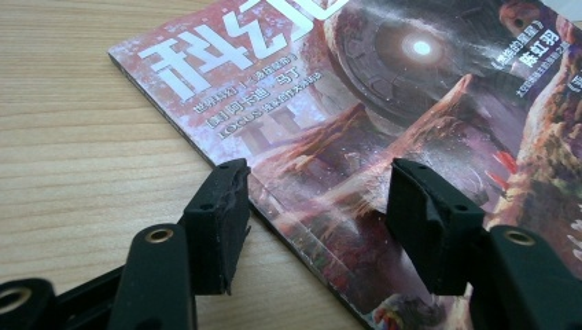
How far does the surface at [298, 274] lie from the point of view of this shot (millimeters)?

About 92 millimeters

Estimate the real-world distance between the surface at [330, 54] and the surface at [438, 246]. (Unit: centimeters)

About 12.0 centimeters

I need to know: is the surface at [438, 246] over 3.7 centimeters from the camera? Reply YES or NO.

YES

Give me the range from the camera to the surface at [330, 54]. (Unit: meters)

About 0.160 meters

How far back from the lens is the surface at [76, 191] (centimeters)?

About 11.1 centimeters

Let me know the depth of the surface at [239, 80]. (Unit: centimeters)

About 13.7 centimeters

